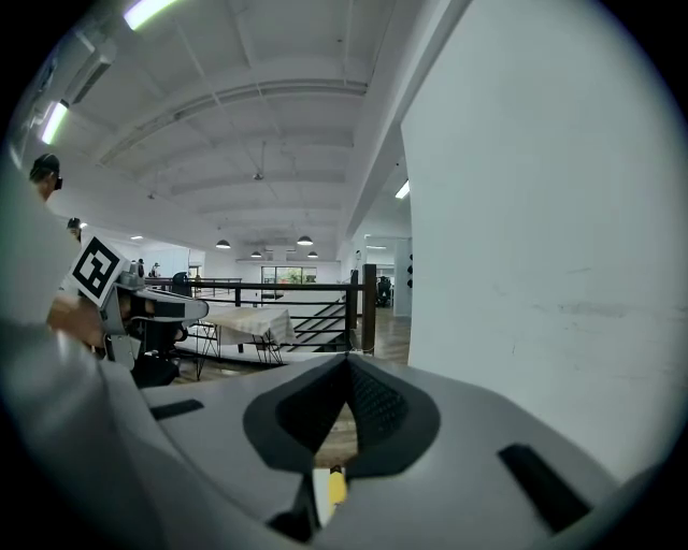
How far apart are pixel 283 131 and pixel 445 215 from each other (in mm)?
3365

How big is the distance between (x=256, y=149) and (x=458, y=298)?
4051mm

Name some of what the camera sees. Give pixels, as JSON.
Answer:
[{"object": "yellow knife", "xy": [337, 486]}]

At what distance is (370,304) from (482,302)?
65.31 inches

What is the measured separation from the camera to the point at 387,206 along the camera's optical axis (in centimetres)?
445.2

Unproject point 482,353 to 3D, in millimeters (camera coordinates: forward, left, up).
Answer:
(366, -396, -232)

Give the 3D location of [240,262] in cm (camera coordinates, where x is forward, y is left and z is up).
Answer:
(521.5, 382.1, 43.9)

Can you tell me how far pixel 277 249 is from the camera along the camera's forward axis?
517.3 cm

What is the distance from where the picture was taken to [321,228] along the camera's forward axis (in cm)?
543.9

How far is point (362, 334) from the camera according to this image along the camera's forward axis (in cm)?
205.2

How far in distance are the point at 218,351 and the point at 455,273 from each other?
2607 millimetres

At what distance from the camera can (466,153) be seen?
39.8 cm

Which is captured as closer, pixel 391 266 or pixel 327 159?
pixel 327 159

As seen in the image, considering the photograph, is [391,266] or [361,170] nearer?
[361,170]

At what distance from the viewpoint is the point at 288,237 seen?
207.48 inches

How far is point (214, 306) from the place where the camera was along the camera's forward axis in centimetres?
164.1

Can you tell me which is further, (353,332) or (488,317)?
(353,332)

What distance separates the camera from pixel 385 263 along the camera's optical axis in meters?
4.86
